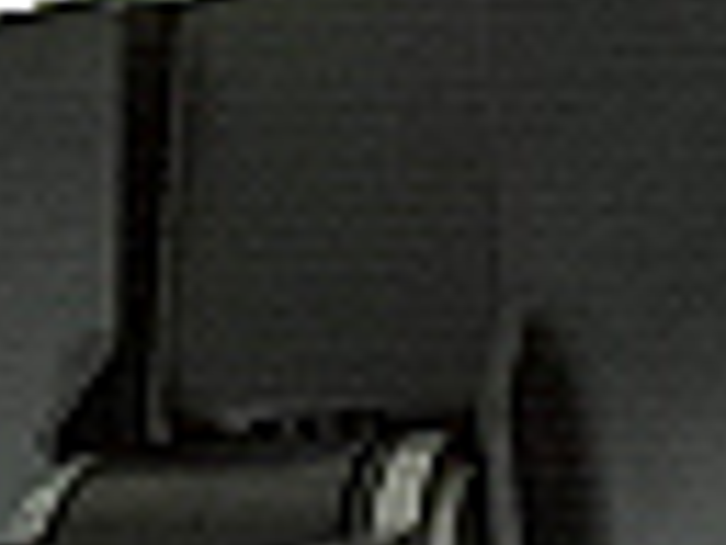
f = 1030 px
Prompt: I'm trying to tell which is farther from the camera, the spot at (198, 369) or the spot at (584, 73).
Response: spot at (198, 369)

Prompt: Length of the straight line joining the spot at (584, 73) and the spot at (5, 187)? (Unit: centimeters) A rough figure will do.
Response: 30

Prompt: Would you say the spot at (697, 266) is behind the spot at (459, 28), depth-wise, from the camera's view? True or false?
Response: false

